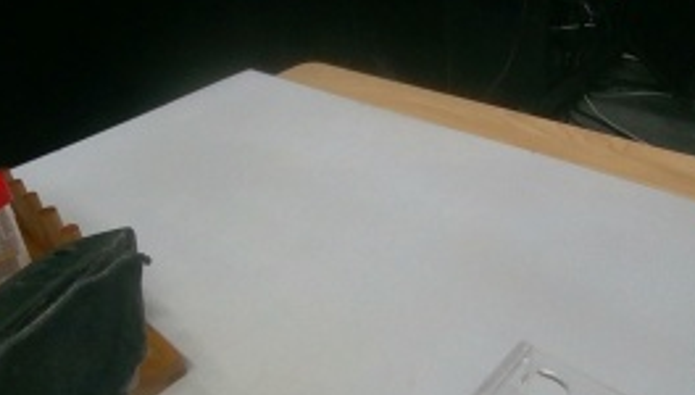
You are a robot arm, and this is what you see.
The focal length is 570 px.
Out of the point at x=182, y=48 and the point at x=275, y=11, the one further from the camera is the point at x=275, y=11.
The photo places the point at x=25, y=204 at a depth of 0.4 m.
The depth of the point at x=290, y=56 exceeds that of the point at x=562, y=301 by 1.2 m.
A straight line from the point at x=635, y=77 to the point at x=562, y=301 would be 2.0 m long.
